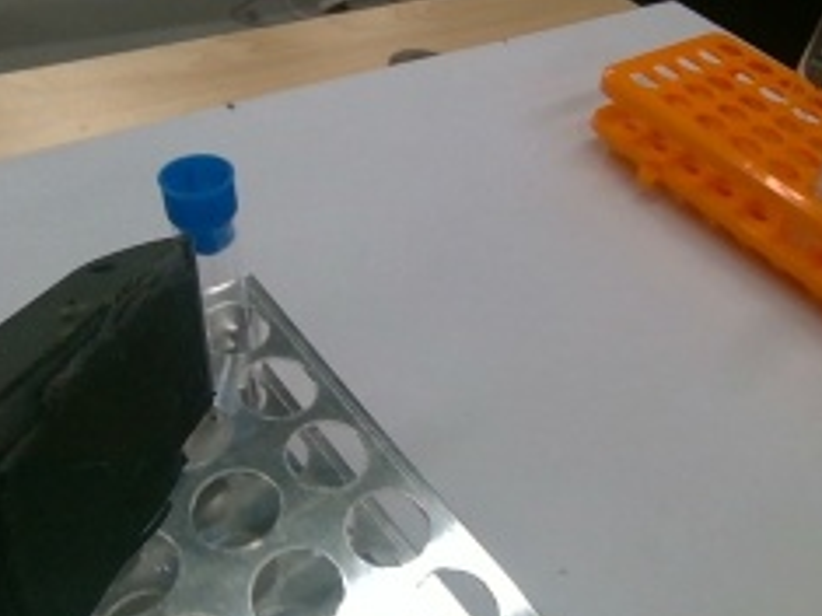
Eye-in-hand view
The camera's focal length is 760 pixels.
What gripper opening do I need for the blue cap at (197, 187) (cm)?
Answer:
1.5
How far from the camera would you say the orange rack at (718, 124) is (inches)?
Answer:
15.6
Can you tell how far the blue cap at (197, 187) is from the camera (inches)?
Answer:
6.5
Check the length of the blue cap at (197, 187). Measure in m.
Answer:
0.022
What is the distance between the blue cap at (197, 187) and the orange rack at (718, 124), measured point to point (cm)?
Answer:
29.8
